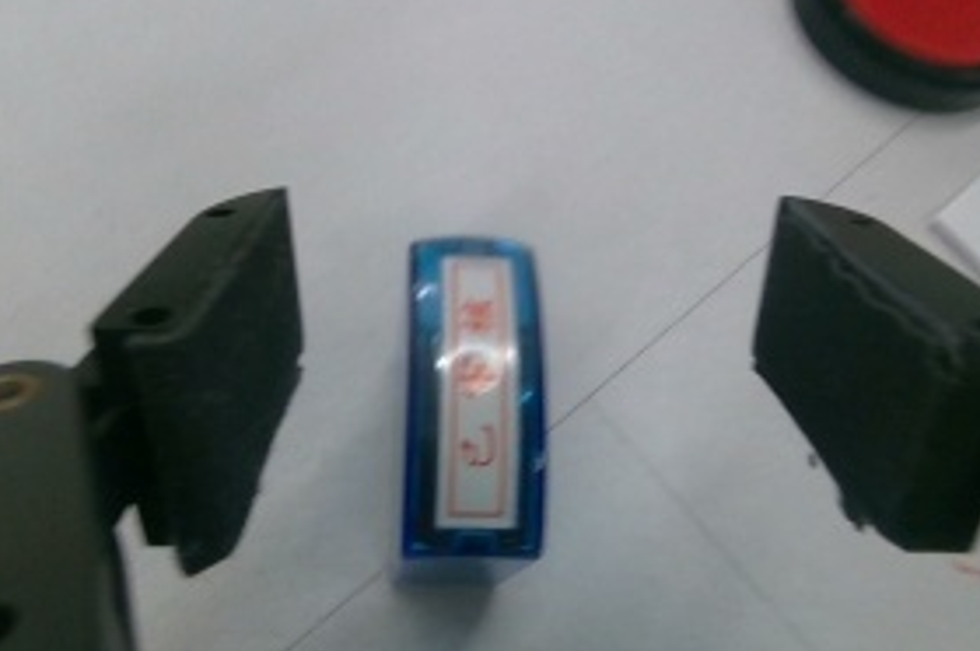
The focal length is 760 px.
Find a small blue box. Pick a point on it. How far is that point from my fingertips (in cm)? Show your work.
Where the fingertips would meet: at (512, 285), depth ≈ 10.8 cm
Small blue box: at (477, 376), depth ≈ 10.7 cm
Forward = object depth - fingertip depth = 10.7 - 10.8 = -0.1 cm
Right of the fingertips ≈ -0.5 cm
Down from the fingertips ≈ 1.3 cm
Distance = √(forward² + right² + down²) = √((-0.1)² + (-0.5)² + 1.3²) = 1.4 cm
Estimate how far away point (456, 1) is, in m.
0.201
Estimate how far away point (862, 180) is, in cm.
19.4
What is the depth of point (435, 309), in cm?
11.0
